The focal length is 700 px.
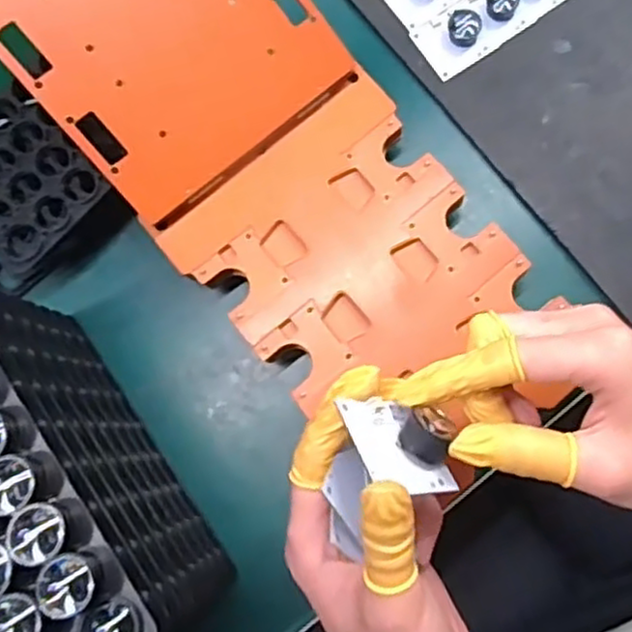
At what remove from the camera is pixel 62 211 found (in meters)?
0.45

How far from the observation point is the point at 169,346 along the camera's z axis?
1.541 feet

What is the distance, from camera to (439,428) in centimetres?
28.4

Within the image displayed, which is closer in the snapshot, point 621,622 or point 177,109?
point 177,109

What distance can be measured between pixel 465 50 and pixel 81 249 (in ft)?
0.95

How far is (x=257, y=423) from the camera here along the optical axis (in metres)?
0.45

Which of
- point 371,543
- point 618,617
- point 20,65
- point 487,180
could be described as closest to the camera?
point 371,543

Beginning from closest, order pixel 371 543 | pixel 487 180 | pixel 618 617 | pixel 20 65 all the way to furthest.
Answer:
pixel 371 543
pixel 20 65
pixel 487 180
pixel 618 617

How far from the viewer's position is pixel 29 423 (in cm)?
32.9

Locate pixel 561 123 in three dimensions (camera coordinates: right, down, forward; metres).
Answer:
(0.167, -0.131, 0.448)

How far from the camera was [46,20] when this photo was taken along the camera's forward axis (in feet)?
1.28

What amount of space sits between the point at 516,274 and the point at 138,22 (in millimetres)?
264

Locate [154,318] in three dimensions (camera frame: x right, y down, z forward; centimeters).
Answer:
(-10.3, -0.1, 47.5)

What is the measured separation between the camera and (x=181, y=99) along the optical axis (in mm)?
413

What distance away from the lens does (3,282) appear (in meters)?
0.48

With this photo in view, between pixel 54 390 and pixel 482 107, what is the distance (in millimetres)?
311

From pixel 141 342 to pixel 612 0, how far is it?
0.40 m

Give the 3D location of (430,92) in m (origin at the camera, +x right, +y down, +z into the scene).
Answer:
(0.079, -0.155, 0.464)

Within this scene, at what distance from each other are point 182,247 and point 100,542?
0.602 ft

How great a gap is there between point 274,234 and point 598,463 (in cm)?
23.9

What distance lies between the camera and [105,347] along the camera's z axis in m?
0.47

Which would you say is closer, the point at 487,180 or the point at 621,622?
the point at 487,180

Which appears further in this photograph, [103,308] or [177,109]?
[103,308]
